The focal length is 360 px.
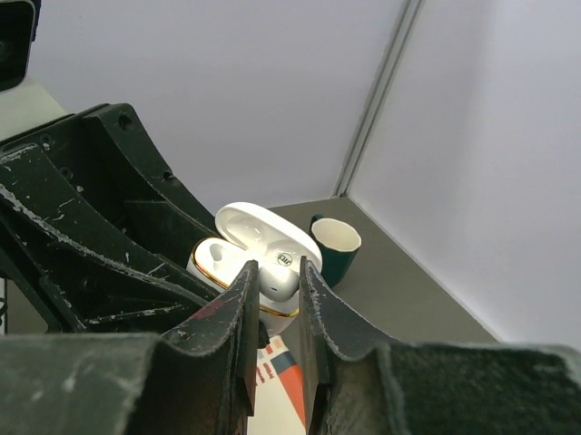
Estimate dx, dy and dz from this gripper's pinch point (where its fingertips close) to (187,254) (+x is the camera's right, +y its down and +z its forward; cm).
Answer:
(-4.8, -0.3, 2.9)

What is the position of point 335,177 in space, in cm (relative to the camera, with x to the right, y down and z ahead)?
(11.8, -11.3, 93.2)

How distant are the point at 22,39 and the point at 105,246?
8.7 centimetres

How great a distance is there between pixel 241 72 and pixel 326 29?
7.15 inches

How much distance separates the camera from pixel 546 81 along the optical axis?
55.1 cm

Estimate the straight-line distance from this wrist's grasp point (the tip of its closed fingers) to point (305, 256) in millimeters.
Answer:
11

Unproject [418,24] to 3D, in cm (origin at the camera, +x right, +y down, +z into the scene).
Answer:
(25.8, -39.8, 71.3)

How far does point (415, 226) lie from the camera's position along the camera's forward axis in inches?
31.50

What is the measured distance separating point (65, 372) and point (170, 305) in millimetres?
121

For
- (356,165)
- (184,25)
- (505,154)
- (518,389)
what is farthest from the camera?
(356,165)

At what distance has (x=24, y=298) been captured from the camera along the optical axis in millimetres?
488

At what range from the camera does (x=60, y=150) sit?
148 mm

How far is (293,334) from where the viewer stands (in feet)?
1.789

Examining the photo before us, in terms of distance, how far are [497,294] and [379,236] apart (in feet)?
0.861

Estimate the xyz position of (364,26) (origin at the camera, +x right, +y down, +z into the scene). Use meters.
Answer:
(0.145, -0.381, 0.693)

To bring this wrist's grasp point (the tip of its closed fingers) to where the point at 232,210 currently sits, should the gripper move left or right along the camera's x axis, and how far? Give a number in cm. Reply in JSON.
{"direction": "left", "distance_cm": 2.2}

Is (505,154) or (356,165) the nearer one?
(505,154)

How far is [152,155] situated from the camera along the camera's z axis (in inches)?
6.84

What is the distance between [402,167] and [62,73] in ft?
2.155

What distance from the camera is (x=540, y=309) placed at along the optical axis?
60.9 cm

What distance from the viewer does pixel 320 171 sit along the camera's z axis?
35.04 inches

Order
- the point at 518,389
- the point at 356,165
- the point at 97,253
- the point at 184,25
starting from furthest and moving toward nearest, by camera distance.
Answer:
the point at 356,165
the point at 184,25
the point at 97,253
the point at 518,389

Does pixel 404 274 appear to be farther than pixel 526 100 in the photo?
Yes

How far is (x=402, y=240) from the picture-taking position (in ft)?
2.720

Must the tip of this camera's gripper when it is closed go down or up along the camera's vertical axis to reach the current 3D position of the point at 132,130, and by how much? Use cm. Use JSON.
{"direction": "up", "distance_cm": 6.3}

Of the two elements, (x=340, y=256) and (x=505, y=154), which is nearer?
(x=340, y=256)

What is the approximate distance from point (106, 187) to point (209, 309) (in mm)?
108
